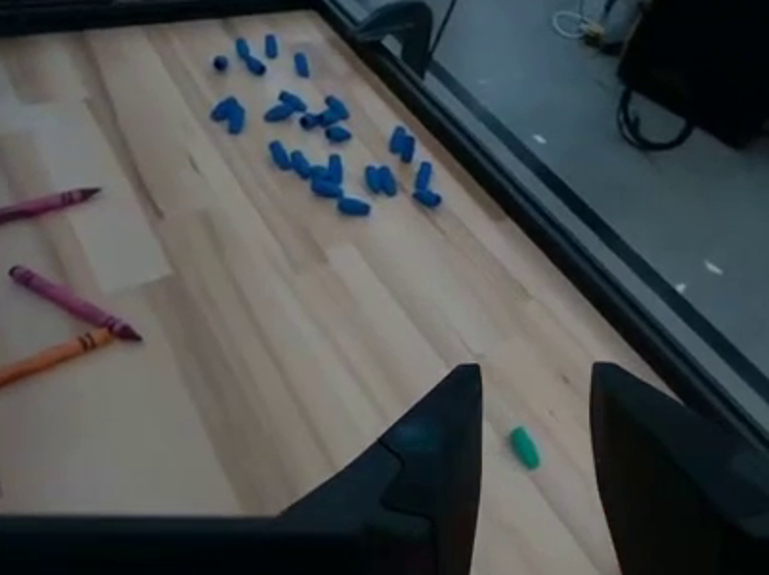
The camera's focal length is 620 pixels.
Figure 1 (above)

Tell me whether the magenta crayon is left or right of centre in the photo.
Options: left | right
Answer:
left
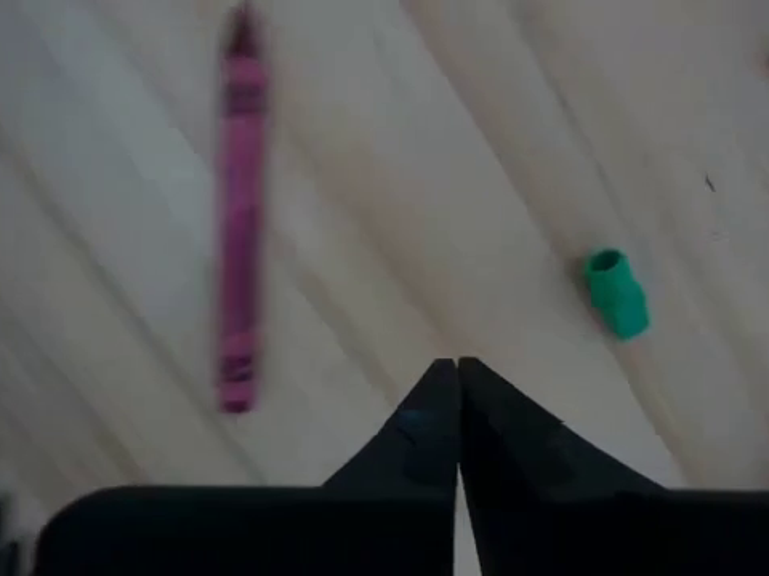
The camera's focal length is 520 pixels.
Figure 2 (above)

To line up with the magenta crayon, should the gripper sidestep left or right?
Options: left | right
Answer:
left
